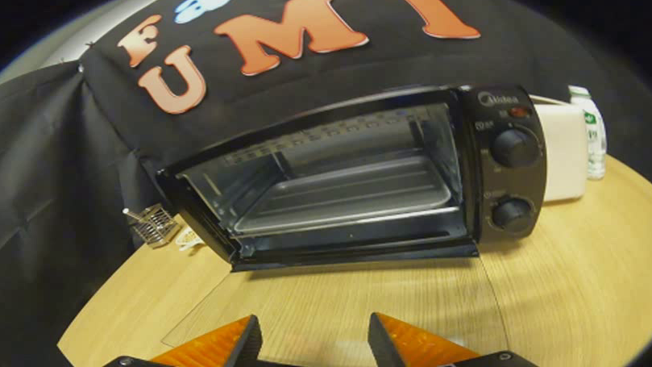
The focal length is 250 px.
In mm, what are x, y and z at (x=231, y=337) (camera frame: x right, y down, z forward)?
(-46, 75, 94)

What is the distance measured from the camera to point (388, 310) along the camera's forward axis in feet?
0.616

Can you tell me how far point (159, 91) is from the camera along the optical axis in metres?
0.674

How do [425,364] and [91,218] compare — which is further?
[91,218]

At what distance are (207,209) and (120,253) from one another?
33.06 inches

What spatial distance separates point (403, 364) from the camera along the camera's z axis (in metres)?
0.074

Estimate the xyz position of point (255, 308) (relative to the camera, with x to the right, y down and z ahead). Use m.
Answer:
(-0.075, 0.132, 0.226)

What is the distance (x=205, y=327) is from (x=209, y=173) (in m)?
0.183

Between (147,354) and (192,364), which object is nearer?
(192,364)

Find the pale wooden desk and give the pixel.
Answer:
(566, 291)

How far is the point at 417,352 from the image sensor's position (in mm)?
81

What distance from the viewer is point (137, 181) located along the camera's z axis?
0.781 metres

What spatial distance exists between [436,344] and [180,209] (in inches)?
10.68

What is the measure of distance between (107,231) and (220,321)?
859 mm

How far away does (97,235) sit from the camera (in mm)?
595

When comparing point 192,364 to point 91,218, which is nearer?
point 192,364

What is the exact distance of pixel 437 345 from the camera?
0.278ft

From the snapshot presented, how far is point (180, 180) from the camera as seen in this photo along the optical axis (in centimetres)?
22.1

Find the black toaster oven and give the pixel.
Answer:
(355,174)
